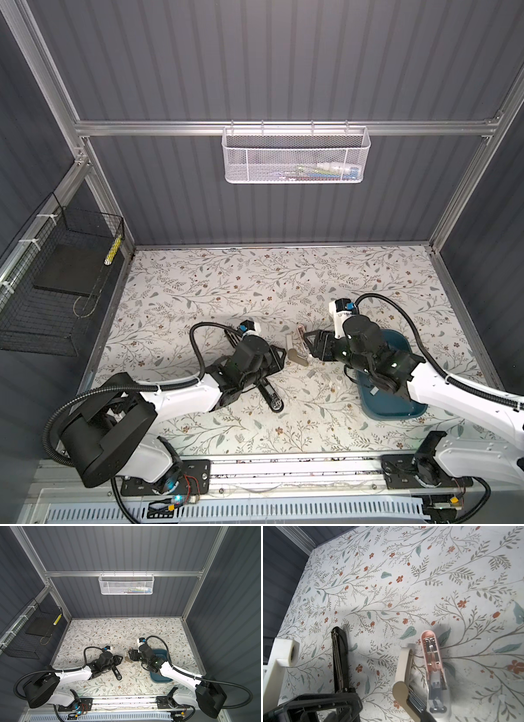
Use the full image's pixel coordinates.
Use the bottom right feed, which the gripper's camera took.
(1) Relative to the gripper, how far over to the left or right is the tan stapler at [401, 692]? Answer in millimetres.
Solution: The side-to-side move that centers the gripper on the tan stapler at [401, 692] is 33 millimetres to the right.
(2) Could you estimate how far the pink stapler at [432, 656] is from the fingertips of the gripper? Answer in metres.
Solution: From the fingertips, the distance to the pink stapler at [432, 656] comes to 0.136 metres.
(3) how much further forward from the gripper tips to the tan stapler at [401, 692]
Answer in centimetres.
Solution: The gripper's remaining advance to be level with the tan stapler at [401, 692] is 9.1 centimetres.
